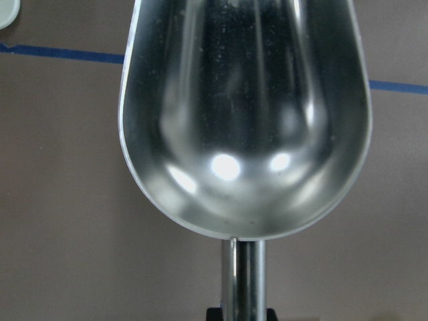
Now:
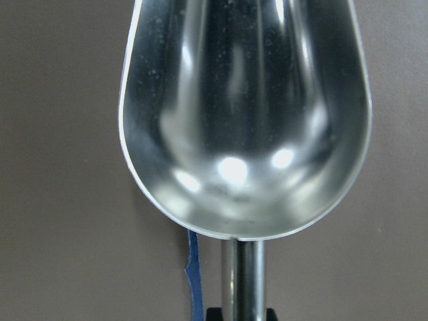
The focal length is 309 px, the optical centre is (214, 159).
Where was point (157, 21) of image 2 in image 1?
moved
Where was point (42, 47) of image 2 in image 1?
hidden
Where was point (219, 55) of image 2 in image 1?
moved
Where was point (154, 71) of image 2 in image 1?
moved
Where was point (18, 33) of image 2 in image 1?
hidden
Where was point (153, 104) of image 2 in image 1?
moved
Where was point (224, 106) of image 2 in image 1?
moved
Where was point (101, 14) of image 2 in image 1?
hidden
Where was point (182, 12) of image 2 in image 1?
moved
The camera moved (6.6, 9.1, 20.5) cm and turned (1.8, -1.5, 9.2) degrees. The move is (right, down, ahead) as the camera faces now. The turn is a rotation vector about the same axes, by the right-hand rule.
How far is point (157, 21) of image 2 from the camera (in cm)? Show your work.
In image 1: it moved, so can't triangulate
Estimated depth ≈ 14.1 cm
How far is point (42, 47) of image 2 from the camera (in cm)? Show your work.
In image 1: hidden, so can't triangulate
Estimated depth ≈ 16.5 cm
